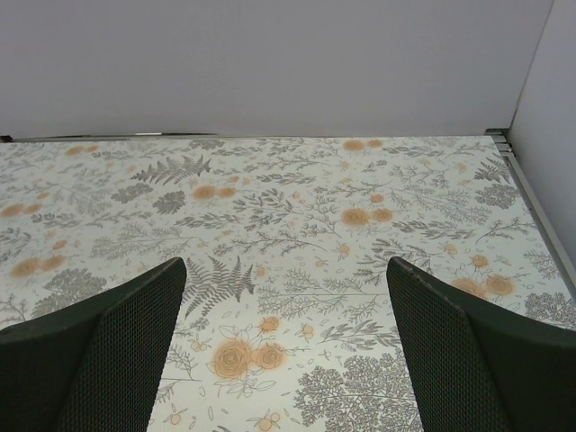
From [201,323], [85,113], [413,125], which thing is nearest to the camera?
[201,323]

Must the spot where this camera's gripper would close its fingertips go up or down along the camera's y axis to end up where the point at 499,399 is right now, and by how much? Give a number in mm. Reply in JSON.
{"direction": "down", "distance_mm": 17}

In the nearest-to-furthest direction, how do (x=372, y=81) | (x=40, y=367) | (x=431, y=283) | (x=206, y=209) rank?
(x=40, y=367), (x=431, y=283), (x=206, y=209), (x=372, y=81)

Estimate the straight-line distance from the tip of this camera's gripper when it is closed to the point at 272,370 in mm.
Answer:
259

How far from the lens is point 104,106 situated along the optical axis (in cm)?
79.6

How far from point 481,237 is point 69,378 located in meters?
0.501

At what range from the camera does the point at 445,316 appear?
0.093 metres

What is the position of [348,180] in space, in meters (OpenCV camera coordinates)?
(0.101, -0.067, 0.594)

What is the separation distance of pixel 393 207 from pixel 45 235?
55.9cm

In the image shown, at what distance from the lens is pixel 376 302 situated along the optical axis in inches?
16.31

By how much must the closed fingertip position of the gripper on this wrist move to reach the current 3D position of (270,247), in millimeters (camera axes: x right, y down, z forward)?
(-24, 19, 350)

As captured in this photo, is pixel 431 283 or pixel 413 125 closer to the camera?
pixel 431 283

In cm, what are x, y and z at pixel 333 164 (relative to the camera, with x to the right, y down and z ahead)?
(8.0, -10.0, 63.3)

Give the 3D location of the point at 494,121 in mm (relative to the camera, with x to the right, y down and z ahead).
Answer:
(389, -187, 662)

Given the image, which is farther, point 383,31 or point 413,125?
point 413,125

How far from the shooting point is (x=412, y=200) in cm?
54.0

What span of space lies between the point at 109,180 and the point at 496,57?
2.383 ft

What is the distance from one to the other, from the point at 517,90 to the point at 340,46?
322mm

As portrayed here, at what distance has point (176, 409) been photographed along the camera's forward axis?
348 mm

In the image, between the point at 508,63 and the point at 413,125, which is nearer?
the point at 508,63

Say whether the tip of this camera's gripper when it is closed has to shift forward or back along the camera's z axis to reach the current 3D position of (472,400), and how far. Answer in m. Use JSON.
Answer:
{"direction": "back", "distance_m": 0.069}

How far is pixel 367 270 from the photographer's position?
1.477 ft

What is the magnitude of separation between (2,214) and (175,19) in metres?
0.471

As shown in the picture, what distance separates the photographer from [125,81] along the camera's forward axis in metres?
0.745

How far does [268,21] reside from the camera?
2.015ft

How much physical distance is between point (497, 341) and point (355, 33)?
637 millimetres

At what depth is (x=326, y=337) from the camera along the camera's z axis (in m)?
0.388
